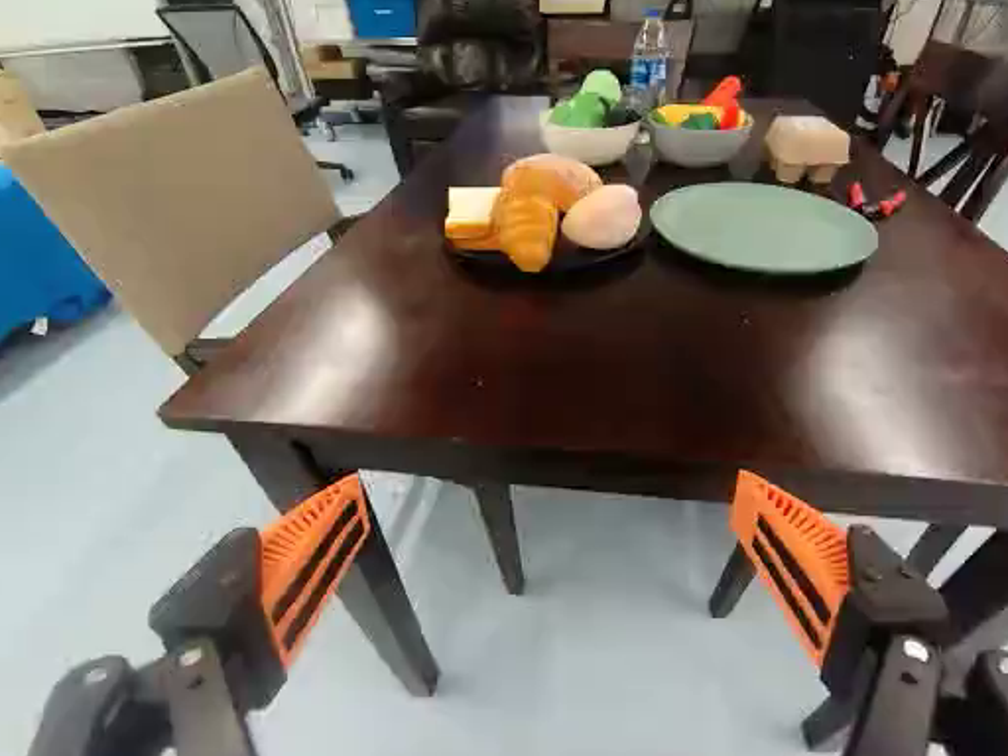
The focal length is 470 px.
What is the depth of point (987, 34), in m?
3.343
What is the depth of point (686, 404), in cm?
35.1
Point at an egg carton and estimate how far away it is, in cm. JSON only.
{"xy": [808, 150], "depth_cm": 68.0}
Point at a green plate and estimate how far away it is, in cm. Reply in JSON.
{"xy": [762, 231], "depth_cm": 57.1}
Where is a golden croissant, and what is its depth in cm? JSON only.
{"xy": [528, 235], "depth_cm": 45.7}
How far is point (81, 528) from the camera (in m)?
1.132
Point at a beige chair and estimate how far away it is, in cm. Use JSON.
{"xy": [178, 197], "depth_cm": 60.1}
